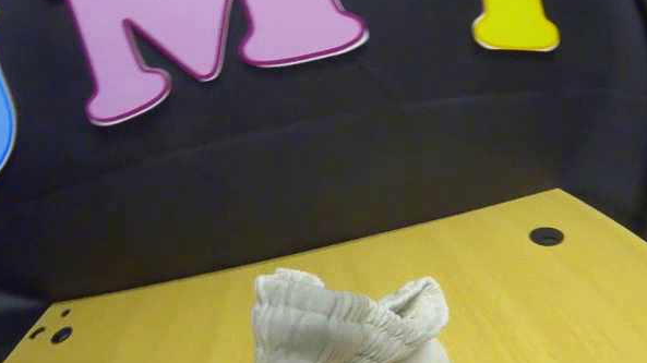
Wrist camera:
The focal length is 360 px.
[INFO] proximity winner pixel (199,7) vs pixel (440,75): Pixel (199,7).
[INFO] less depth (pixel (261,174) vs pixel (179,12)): Pixel (179,12).
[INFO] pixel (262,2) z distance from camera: 16.2 inches.
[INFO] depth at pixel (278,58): 17.9 inches.
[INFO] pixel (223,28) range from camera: 16.7 inches.
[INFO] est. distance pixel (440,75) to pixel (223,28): 12.5 inches.
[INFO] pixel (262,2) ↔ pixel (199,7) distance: 3.3 inches.
